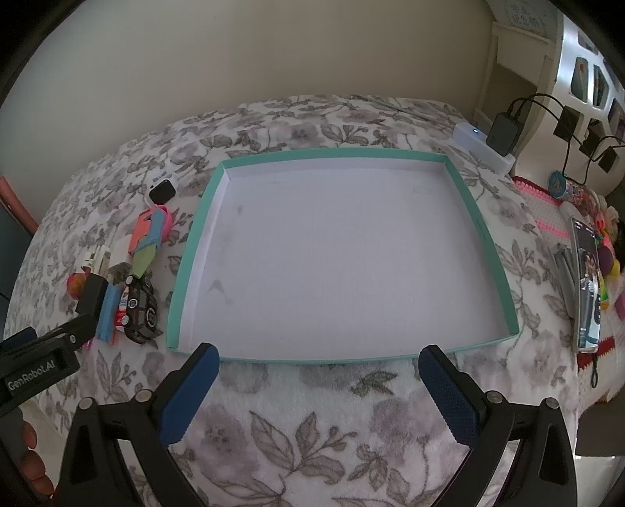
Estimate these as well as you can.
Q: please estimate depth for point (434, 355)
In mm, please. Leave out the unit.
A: 89
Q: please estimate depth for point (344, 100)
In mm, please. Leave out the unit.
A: 387
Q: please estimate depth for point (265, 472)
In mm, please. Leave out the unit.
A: 134
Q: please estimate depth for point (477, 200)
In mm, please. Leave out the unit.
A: 245
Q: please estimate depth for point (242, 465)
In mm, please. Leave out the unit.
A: 136
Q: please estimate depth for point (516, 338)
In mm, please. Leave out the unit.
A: 166
